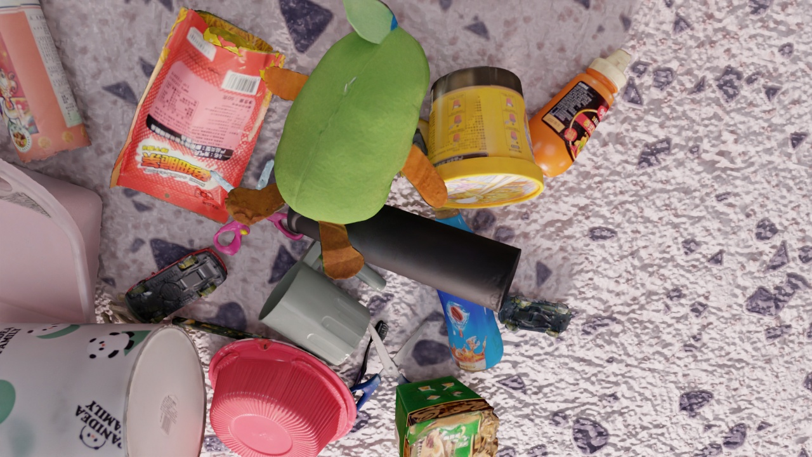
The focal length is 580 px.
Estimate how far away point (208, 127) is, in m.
0.569
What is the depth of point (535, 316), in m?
0.693
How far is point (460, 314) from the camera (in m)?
0.642
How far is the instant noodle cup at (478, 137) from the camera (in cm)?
58.1
